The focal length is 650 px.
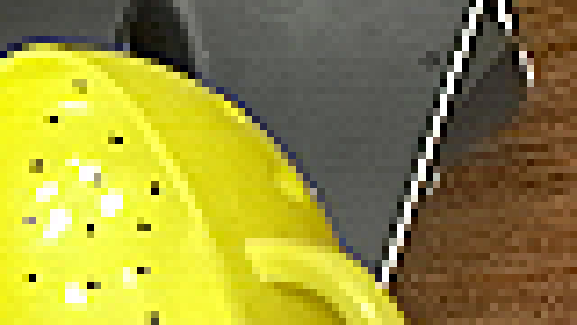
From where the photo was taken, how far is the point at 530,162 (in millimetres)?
663

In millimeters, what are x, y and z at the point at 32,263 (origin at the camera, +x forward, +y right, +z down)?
(202, -81, 32)

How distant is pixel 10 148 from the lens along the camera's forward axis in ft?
0.641

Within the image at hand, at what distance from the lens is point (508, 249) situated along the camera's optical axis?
26.98 inches

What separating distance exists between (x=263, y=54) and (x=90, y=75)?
278 mm

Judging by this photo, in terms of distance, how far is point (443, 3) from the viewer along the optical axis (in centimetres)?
39.5

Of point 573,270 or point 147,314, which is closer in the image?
point 147,314

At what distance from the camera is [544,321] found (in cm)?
69.0

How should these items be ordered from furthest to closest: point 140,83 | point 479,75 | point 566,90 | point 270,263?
point 566,90
point 479,75
point 140,83
point 270,263

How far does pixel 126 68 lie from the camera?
0.485ft

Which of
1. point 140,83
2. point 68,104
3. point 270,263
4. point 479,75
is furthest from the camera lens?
point 479,75

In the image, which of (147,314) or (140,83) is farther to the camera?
(147,314)

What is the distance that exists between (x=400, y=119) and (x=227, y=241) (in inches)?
11.45

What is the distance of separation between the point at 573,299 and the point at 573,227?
0.246 ft

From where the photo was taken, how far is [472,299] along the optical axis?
69.7 centimetres

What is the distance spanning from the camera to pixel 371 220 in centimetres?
40.4

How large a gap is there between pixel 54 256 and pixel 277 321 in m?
0.113

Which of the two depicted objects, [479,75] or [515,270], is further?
[515,270]

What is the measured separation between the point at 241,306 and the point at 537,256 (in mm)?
617

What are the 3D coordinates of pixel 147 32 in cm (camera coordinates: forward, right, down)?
(44.2, -9.8, -9.1)

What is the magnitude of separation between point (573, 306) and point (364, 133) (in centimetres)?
39.0

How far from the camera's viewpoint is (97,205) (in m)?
0.200

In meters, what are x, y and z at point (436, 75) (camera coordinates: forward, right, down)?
(0.395, 0.086, -0.052)
